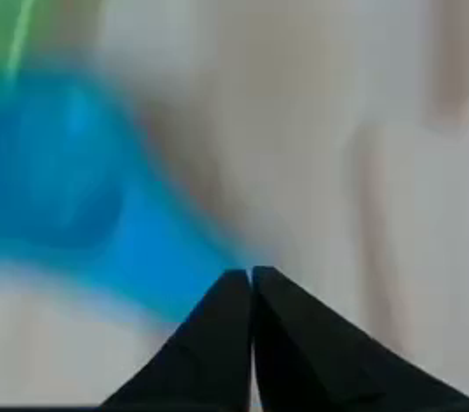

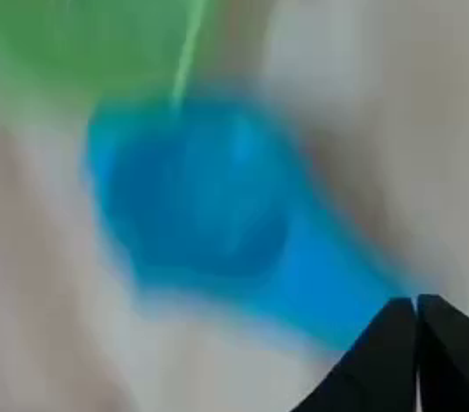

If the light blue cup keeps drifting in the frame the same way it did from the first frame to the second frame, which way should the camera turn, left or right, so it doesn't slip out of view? right
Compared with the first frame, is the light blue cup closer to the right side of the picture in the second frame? yes
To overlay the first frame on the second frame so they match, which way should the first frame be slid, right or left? right
